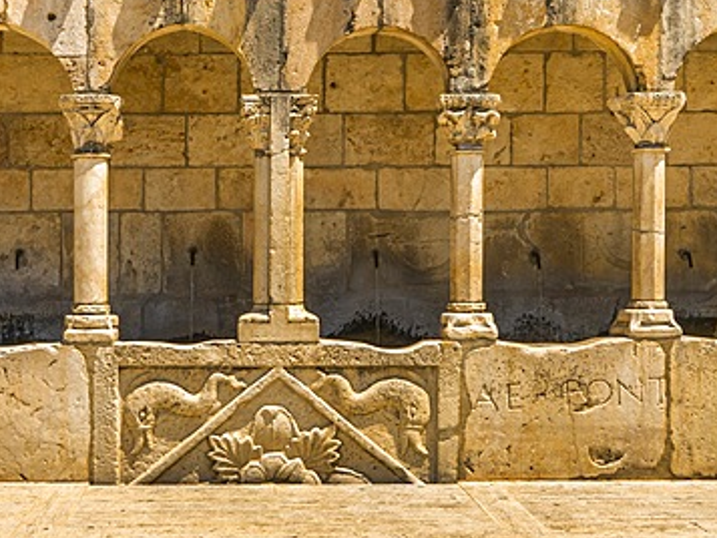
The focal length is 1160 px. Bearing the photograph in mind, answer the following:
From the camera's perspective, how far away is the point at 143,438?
20.8ft

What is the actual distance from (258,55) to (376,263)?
1.91 meters

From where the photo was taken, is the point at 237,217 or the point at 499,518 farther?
the point at 237,217

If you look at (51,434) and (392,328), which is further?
(392,328)

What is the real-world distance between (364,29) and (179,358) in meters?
2.09

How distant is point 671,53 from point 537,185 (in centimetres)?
140

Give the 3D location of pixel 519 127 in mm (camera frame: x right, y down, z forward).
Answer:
(1037, -936, 7662)

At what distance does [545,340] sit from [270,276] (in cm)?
219

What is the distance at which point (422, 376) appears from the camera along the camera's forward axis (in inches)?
257

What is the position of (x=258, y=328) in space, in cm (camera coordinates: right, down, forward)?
(-56, 32, 642)

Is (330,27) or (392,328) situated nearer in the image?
(330,27)

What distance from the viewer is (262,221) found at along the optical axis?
648 centimetres

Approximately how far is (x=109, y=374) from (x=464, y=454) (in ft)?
6.54

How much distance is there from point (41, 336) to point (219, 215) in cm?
139

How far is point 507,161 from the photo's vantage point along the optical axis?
7.66 m

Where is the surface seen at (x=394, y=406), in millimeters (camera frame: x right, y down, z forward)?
(184, 742, 6509)

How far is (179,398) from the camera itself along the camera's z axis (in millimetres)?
6334

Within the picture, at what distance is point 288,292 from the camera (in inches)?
255

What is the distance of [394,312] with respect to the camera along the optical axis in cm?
775

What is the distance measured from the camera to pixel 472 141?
659 centimetres

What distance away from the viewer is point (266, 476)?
6.39 m
